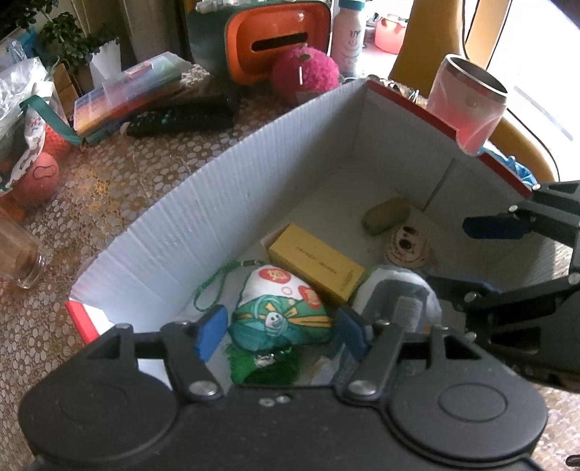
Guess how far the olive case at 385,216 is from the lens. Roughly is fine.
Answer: 238 mm.
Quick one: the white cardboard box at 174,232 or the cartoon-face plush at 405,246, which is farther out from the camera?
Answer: The cartoon-face plush.
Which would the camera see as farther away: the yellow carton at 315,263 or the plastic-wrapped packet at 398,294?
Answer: The yellow carton.
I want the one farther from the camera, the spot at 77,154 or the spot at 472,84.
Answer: The spot at 77,154.
